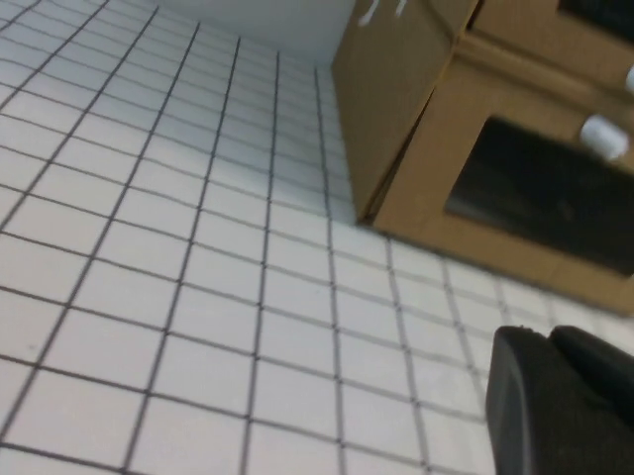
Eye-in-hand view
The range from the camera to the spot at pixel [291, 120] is 58 centimetres.
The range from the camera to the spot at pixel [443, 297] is 44 centimetres.
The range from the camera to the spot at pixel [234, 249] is 38 centimetres.
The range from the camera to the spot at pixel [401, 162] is 44 centimetres.
